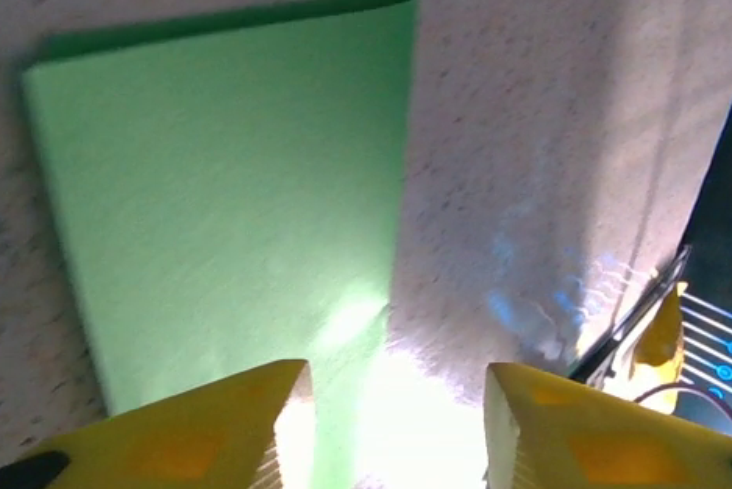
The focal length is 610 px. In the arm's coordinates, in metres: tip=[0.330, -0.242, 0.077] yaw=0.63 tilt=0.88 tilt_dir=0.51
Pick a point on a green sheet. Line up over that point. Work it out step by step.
Green sheet: pixel (220, 149)
Where the gripper would land: (156, 222)
Offset right in the image ≈ 0.018 m
Offset up in the image ≈ 0.011 m
Image right, in the arm's axes = (cos(yaw), sin(yaw)) = (cos(0.63), sin(0.63)) = (0.808, 0.589)
Image up, in the arm's axes = (-sin(yaw), cos(yaw)) = (-0.589, 0.808)
Move = offset right × image right + offset up × image up = 0.018 × (0.808, 0.589) + 0.011 × (-0.589, 0.808) = (0.008, 0.019) m
Goal = tip + move = (0.330, -0.242) + (0.008, 0.019) = (0.338, -0.223) m
Distance to move = √(0.008² + 0.019²) = 0.021 m
Lined up to begin with (within 0.02 m)? 0.021 ≥ 0.02, so no
